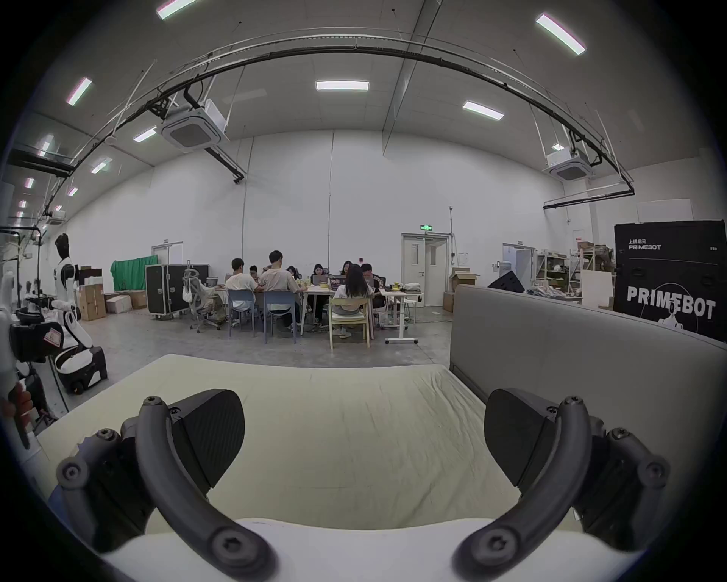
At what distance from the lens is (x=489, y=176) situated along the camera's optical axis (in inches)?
237.56

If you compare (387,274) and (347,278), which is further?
(387,274)

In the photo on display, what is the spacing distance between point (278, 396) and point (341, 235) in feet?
17.679

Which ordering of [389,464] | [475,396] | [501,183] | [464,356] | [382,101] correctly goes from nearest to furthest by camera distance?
[389,464]
[475,396]
[464,356]
[382,101]
[501,183]

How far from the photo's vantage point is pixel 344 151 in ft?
18.354

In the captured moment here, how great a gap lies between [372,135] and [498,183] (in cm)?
466.9

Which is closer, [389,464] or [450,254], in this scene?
[389,464]

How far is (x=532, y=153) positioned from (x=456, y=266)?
5.460 meters

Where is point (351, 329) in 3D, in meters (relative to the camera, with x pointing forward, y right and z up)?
(3.876, -0.224, -0.688)

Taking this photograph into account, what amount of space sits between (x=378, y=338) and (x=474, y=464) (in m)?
3.010

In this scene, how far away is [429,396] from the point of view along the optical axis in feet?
3.062

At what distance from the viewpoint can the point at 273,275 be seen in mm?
3007

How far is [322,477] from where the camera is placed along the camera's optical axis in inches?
18.77

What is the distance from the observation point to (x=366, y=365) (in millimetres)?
2420

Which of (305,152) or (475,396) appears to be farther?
(305,152)

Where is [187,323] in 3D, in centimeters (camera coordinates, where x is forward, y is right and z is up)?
(374.4, -392.2, -70.1)

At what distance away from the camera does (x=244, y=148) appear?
5.262 metres

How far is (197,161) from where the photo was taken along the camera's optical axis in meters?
5.105

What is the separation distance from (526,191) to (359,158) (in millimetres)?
6499

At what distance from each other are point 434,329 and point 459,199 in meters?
4.522

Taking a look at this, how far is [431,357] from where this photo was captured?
260.3cm

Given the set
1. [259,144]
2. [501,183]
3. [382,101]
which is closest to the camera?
[382,101]

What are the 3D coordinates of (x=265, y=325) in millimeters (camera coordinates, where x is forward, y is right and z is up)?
(2956, -1451, -503)
